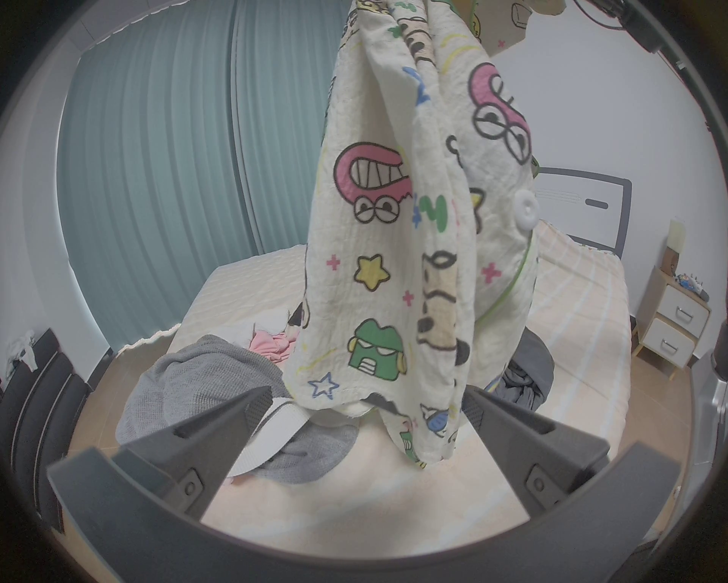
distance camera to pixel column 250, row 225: 48.9 inches
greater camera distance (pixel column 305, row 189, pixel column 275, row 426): Pixel column 305, row 189
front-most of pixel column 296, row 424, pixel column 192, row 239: Pixel column 296, row 424
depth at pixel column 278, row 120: 41.5 inches
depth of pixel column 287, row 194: 51.7 inches
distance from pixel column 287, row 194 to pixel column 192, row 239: 30.4 inches
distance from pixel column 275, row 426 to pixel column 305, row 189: 60.8 inches
